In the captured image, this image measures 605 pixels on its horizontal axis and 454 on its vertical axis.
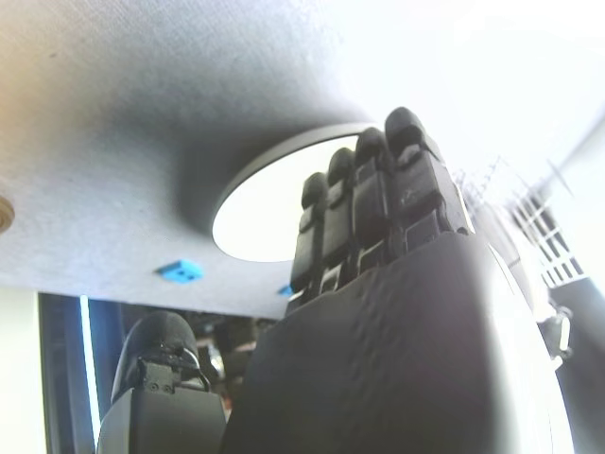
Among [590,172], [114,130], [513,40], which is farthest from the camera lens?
[590,172]

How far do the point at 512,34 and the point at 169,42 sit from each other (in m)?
0.21

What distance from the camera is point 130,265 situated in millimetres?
289

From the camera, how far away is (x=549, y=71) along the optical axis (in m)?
0.26

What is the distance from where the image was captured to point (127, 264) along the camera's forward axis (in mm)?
284

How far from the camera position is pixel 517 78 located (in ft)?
0.82

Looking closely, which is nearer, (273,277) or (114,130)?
(114,130)

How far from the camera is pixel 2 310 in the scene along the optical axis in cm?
43.1

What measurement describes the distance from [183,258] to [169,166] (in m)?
0.14

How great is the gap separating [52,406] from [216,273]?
0.32m

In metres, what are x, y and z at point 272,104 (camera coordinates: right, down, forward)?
(-0.030, -0.080, 0.181)

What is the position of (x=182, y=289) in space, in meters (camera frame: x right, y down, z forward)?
(-0.175, 0.060, 0.386)

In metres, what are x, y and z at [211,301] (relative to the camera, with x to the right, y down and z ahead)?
(-0.170, 0.090, 0.470)

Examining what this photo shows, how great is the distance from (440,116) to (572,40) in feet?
0.36

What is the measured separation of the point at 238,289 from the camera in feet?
1.54

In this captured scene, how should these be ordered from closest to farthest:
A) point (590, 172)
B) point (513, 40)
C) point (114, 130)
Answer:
point (114, 130)
point (513, 40)
point (590, 172)

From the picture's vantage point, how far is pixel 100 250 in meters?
0.25

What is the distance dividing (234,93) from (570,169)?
542 mm

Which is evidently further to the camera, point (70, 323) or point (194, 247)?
point (70, 323)

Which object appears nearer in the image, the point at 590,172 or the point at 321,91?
the point at 321,91

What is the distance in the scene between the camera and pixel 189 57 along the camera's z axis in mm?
139

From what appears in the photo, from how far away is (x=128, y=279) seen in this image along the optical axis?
0.31m

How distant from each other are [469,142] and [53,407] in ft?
2.07
